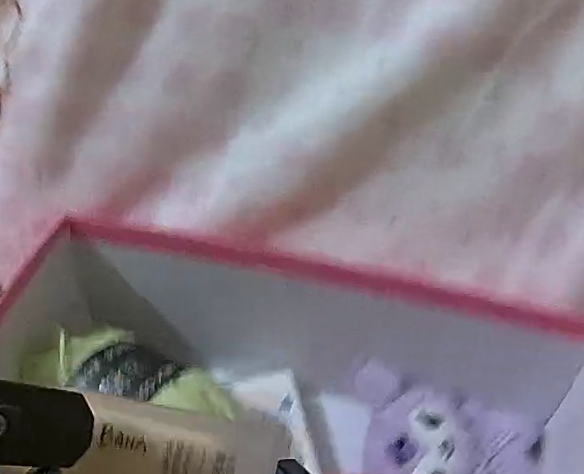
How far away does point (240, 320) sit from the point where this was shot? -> 34.4 centimetres
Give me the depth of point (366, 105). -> 29.9 centimetres
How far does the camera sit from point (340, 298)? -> 31.5 centimetres
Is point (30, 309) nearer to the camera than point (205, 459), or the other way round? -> Point (205, 459)
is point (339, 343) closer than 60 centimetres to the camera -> Yes
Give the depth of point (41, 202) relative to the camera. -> 33.4 centimetres
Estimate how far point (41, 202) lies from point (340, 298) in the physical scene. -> 16.8 centimetres
